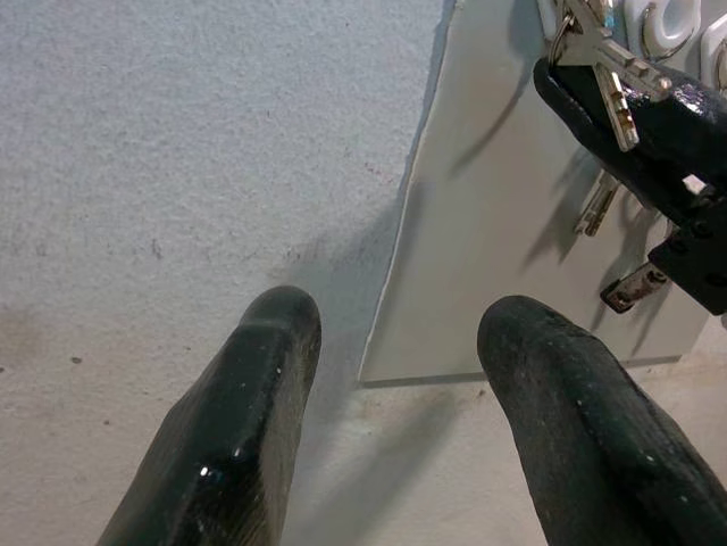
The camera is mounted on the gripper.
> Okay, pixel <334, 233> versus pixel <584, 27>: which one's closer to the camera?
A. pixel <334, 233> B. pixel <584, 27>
B. pixel <584, 27>
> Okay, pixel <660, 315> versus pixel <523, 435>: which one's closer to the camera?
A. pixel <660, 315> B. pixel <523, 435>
B. pixel <523, 435>
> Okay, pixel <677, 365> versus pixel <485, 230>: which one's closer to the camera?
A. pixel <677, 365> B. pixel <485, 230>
B. pixel <485, 230>
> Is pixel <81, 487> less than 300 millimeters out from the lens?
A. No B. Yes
B. Yes
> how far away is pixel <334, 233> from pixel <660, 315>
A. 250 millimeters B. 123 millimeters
A. 250 millimeters
